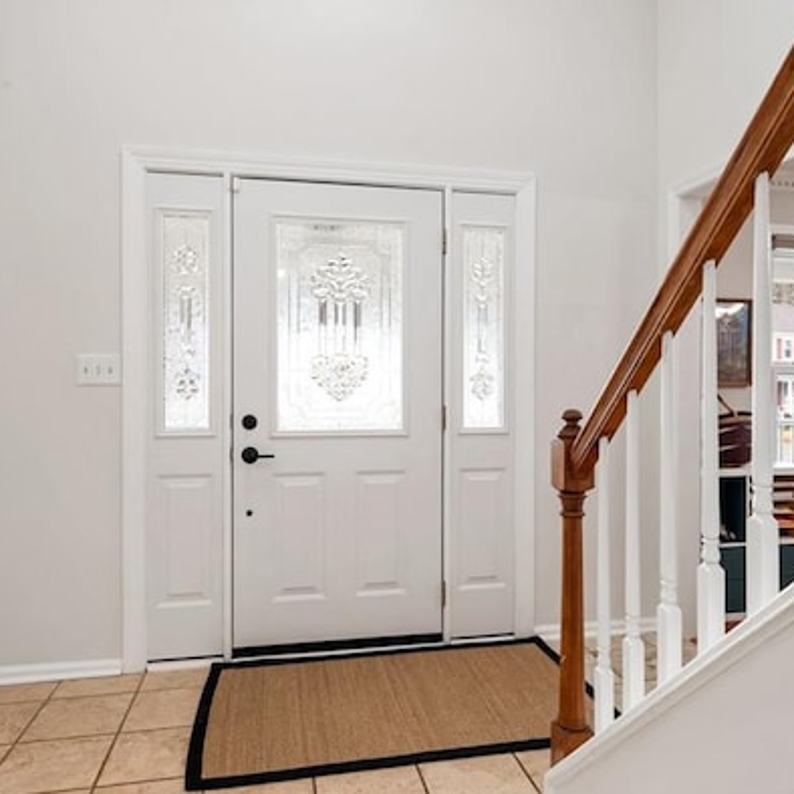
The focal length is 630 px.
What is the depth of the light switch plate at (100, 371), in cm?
255.5
